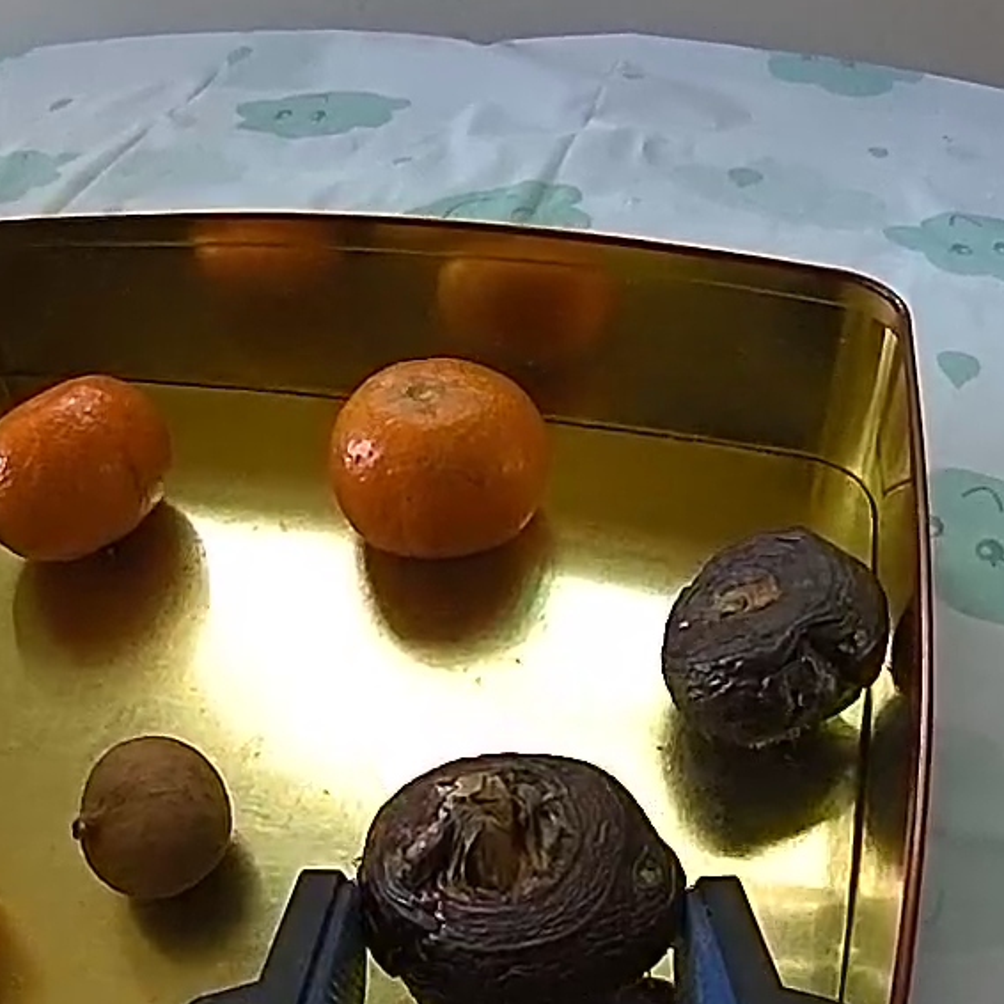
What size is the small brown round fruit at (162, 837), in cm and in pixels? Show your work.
Real size ≈ 2.5 cm
Edges: (115, 743), (188, 889)
Size in pixels = √((188 - 115)² + (889 - 743)²) = 163 px
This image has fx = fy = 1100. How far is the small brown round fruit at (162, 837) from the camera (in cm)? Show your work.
Depth = focal length · real size / size in pixels = 1100 · 2.5 / 163 = 16.9 cm
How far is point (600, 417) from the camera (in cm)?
24.1
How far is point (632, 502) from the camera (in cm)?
22.5
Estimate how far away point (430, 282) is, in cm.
22.7
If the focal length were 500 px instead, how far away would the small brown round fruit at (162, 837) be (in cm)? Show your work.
Depth = focal length · real size / size in pixels = 500 · 2.5 / 163 = 7.7 cm
